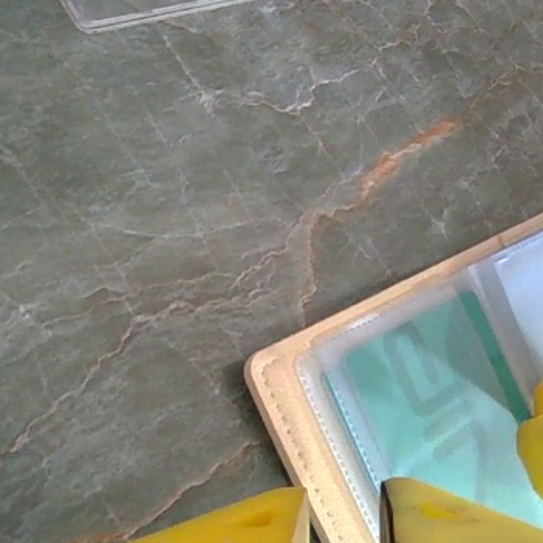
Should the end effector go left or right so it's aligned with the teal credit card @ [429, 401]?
Easy: right.
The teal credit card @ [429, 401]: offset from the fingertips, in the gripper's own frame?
It's 2.2 centimeters to the right, 2.6 centimeters down and 6.4 centimeters forward.
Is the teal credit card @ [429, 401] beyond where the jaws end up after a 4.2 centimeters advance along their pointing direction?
Yes
